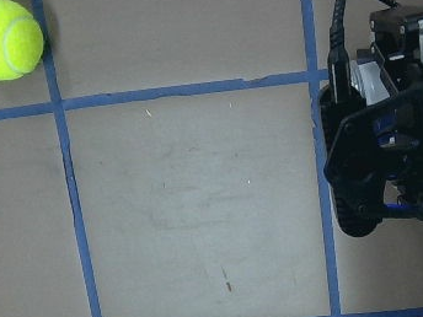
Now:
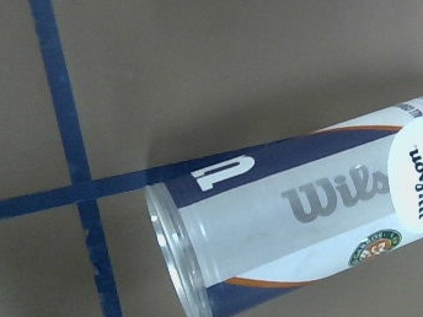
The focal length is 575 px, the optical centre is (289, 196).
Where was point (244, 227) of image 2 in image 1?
hidden
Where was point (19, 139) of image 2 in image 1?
[283, 41]
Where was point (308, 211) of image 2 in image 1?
out of view
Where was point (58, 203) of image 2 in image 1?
[298, 81]
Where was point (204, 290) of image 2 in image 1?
hidden
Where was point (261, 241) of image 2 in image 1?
hidden
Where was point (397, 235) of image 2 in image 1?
out of view
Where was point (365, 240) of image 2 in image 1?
out of view
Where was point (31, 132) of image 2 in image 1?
[289, 38]
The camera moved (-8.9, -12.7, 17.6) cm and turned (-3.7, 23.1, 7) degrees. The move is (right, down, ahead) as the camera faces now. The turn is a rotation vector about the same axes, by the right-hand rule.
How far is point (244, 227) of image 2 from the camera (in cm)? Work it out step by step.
Match in image 1: hidden, so can't triangulate
Estimated depth ≈ 25.8 cm
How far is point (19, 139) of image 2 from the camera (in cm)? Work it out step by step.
Match in image 1: (283, 41)
Lens distortion: small
Without the rotation = (283, 41) rotated by (3.7, -23.1, -7) degrees = (9, 0)
Disparity in y = 0 − 139 = -139 px
Pixels from centre = 0 − 196 = -196 px
Depth = (focal length × move down − pixels from centre × move ahead) ÷ disparity = (575 × (-12.7) − (-196) × 17.6) ÷ (-139) = (-7302.5 − (-3449.6)) ÷ (-139) = -3852.9 ÷ (-139) = 27.7 cm
